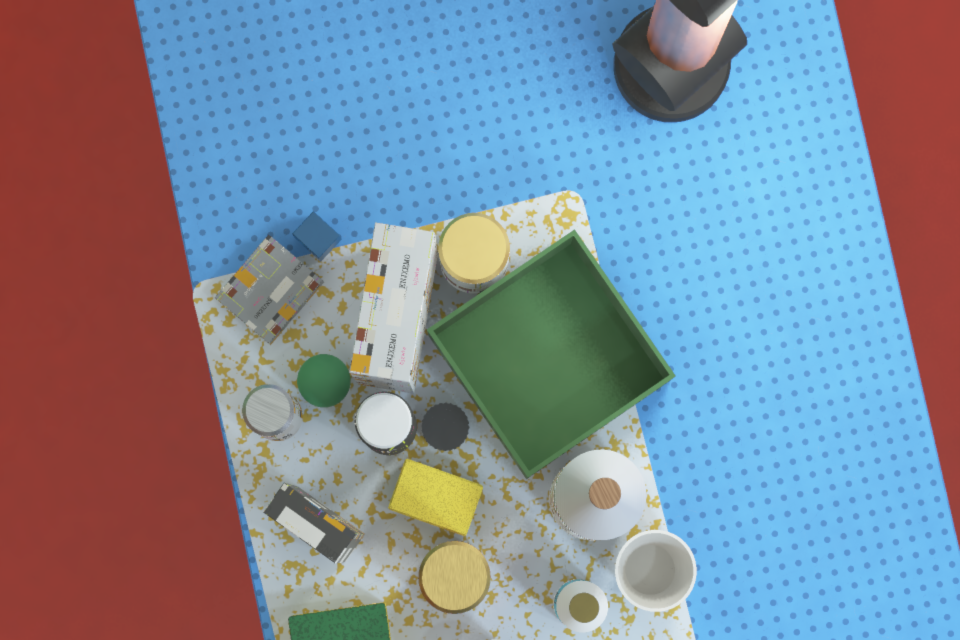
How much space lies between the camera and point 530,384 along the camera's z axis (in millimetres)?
2678

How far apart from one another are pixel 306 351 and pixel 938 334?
4.150ft

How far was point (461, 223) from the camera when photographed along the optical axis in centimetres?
258.6

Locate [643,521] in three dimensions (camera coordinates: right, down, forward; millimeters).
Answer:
(174, 214, 2669)

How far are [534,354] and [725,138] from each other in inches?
12.30

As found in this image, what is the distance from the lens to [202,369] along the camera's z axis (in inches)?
142.37

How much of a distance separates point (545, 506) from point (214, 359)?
387 mm

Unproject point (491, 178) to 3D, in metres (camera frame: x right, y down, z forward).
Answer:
(0.012, -0.152, 2.702)

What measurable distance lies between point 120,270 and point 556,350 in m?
1.127

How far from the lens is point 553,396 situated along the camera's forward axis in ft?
8.784

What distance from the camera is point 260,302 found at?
8.740 feet

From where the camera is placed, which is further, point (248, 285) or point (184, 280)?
point (184, 280)

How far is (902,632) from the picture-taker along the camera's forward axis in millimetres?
2660

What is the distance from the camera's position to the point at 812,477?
8.773 feet

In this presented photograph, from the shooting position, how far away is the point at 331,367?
263.0cm

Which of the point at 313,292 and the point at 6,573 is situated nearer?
the point at 313,292
